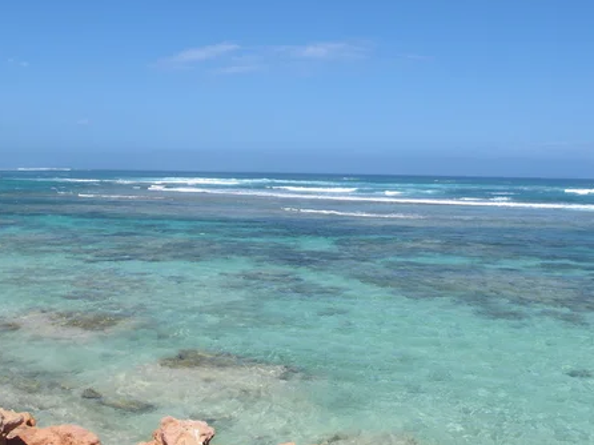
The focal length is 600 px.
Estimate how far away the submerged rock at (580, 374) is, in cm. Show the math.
Opposite edges: (566, 373), (592, 373)
Physical span ~ 32.1 cm
Apparent span = 592 - 566 = 26 px
Depth = focal length * physical span / apparent span = 600 * 32.1 / 26 = 740.8 cm
